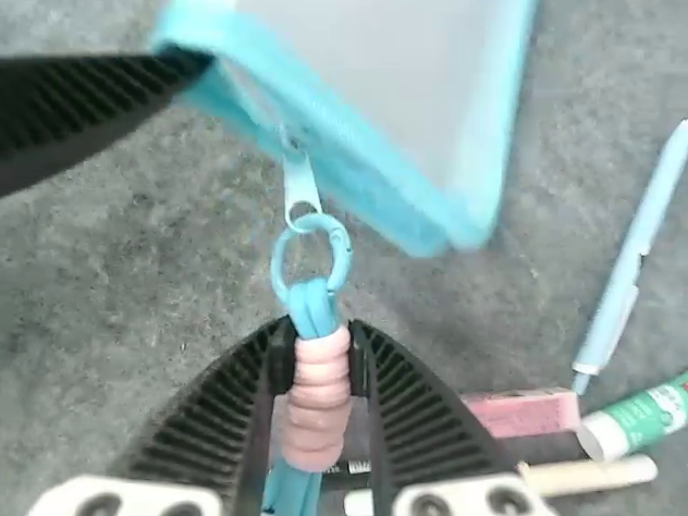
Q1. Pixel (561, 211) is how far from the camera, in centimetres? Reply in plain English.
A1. 23.2 centimetres or so.

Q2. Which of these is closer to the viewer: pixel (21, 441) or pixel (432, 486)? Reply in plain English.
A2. Closer: pixel (432, 486)

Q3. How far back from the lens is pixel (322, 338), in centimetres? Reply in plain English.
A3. Roughly 12.3 centimetres.

